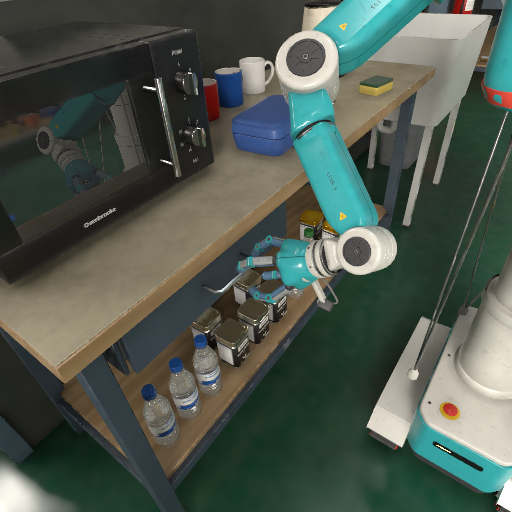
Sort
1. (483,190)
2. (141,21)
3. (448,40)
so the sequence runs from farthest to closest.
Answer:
(483,190) → (448,40) → (141,21)

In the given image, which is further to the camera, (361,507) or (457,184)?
(457,184)

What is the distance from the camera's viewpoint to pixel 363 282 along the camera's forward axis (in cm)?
167.4

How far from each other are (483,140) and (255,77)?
221.8 centimetres

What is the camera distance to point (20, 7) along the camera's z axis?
0.783m

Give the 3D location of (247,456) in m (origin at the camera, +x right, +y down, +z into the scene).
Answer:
(-0.025, 0.598, 1.137)

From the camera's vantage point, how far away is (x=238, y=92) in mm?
1124

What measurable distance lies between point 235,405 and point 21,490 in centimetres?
67.8

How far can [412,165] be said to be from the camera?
2.477 meters

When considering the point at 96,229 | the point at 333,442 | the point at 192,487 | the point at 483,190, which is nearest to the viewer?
the point at 96,229

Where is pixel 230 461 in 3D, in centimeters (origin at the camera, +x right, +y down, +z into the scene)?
(-7.5, 60.8, 112.9)

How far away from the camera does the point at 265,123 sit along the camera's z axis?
83.3cm

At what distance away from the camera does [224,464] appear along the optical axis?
3.686 ft

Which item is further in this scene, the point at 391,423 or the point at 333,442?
the point at 333,442

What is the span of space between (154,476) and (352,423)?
2.116 ft

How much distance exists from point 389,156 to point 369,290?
1.188 metres

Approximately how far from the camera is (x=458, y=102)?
194.2 cm

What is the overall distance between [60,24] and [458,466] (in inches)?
55.69

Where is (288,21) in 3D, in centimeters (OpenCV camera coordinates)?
(12.8, -92.6, 150.6)

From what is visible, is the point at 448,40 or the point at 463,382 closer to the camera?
the point at 463,382

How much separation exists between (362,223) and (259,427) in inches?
35.73

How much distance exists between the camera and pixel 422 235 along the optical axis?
1.905 m

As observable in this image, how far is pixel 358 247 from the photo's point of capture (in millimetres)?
519
